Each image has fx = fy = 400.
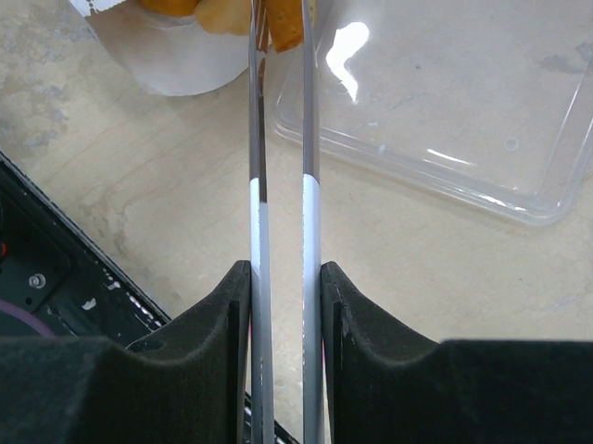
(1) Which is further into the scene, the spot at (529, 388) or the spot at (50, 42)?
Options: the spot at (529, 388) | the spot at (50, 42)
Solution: the spot at (50, 42)
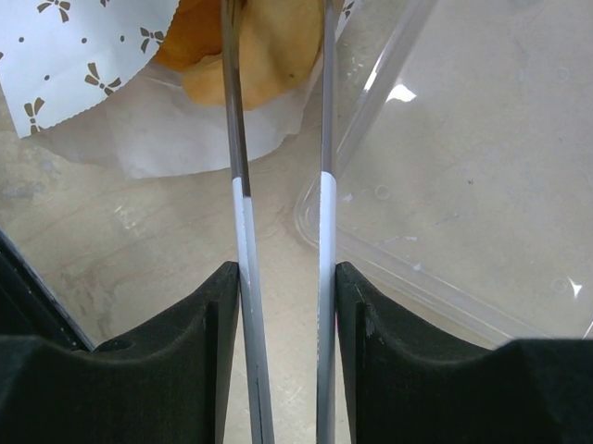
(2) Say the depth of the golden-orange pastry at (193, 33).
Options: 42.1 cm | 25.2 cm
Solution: 25.2 cm
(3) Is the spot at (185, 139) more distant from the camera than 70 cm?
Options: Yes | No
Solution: No
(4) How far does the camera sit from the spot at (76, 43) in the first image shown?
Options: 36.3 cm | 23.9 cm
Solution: 36.3 cm
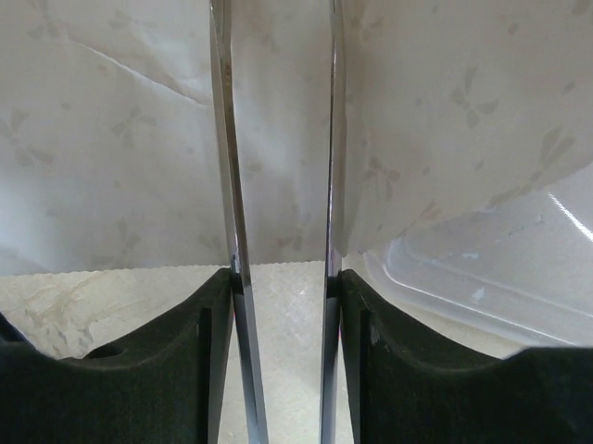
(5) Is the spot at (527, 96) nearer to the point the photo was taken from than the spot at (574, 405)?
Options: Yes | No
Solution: No
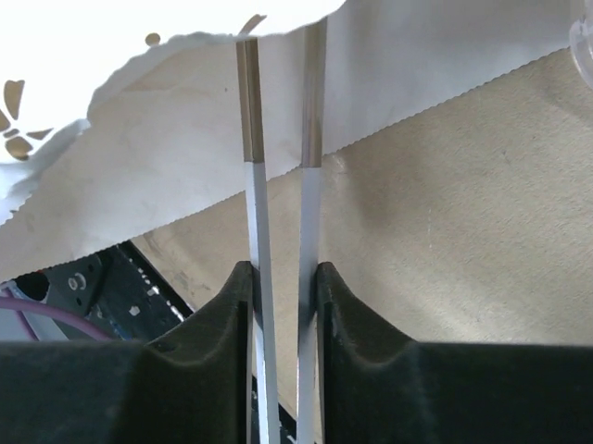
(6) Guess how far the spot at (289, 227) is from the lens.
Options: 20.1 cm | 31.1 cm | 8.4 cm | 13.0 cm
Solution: 20.1 cm
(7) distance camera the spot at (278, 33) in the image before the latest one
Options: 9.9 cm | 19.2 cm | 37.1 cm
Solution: 19.2 cm
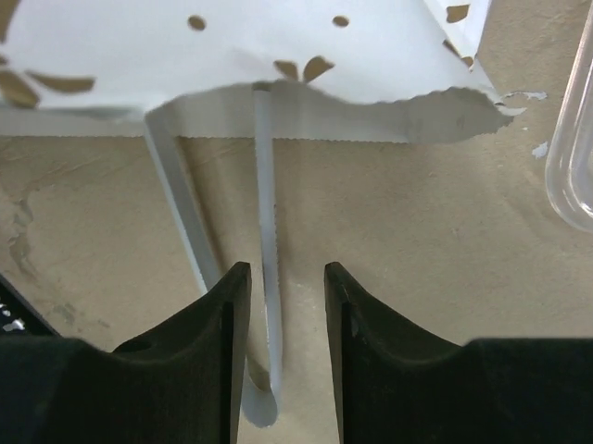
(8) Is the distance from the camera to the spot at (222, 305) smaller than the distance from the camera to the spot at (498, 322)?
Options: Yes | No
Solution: Yes
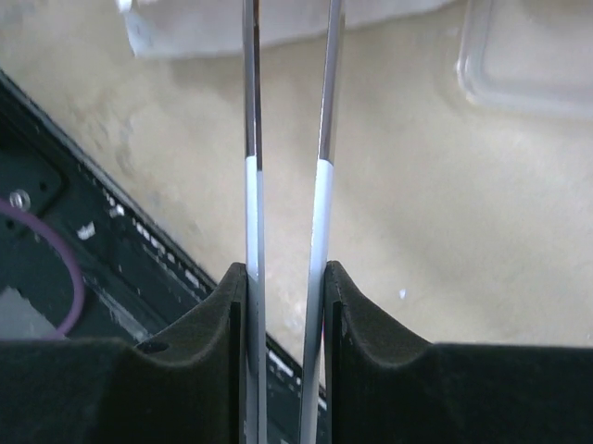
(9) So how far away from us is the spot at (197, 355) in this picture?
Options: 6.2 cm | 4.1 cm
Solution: 6.2 cm
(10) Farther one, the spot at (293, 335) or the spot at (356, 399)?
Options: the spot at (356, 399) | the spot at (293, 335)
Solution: the spot at (293, 335)
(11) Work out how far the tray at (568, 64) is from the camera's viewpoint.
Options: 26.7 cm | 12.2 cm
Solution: 26.7 cm
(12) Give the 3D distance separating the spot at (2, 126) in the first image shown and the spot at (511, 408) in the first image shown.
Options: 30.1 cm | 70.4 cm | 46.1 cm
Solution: 46.1 cm
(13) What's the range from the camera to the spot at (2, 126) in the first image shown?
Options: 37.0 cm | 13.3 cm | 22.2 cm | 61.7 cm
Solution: 37.0 cm
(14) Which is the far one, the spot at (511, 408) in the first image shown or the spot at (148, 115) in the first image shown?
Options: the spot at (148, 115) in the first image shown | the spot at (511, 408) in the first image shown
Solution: the spot at (148, 115) in the first image shown
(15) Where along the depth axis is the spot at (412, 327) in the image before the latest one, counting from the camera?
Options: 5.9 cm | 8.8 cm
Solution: 8.8 cm
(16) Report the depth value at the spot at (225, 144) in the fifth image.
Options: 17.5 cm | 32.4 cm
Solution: 17.5 cm
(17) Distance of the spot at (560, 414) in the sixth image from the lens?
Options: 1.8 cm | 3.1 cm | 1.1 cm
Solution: 3.1 cm
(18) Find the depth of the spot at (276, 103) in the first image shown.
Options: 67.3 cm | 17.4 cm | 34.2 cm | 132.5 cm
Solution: 34.2 cm
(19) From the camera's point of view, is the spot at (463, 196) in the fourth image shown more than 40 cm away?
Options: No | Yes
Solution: No
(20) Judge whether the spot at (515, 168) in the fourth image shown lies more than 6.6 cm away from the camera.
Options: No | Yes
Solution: Yes
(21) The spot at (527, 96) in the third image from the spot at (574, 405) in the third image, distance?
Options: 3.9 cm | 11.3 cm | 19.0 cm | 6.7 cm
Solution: 19.0 cm
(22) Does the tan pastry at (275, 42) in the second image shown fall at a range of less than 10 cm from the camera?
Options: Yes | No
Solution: No
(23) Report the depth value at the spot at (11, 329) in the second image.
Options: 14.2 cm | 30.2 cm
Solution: 30.2 cm
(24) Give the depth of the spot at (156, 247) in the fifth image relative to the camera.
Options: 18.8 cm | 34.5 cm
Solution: 18.8 cm
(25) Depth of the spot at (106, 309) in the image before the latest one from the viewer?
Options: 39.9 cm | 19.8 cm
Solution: 19.8 cm
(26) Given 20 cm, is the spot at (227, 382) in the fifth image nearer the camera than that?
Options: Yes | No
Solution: Yes
